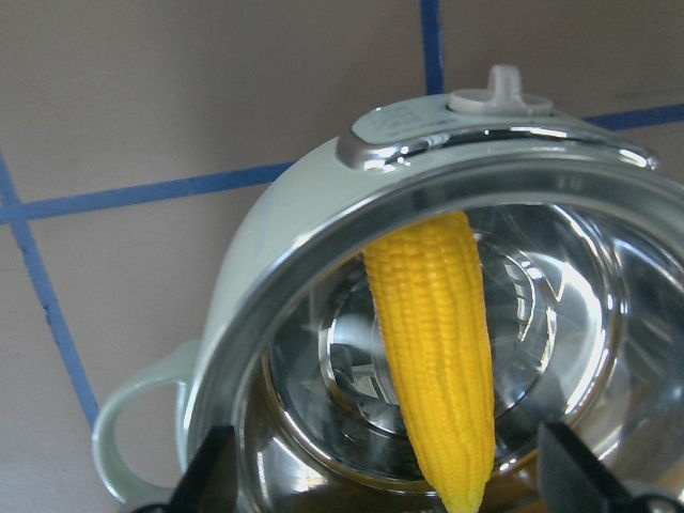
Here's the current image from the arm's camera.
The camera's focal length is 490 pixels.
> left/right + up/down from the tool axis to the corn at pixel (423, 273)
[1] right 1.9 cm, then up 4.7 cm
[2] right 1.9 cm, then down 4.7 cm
[1] right 1.9 cm, then up 4.7 cm
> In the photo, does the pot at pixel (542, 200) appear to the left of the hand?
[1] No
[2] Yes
[1] No
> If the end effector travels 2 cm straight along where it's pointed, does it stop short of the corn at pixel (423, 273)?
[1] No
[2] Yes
[2] Yes
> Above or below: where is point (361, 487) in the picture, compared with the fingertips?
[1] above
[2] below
[2] below
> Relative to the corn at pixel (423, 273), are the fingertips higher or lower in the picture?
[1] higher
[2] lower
[2] lower
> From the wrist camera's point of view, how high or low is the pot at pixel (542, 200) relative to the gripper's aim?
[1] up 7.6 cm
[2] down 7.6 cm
[1] up 7.6 cm
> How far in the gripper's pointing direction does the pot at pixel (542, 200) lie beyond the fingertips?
0.6 cm
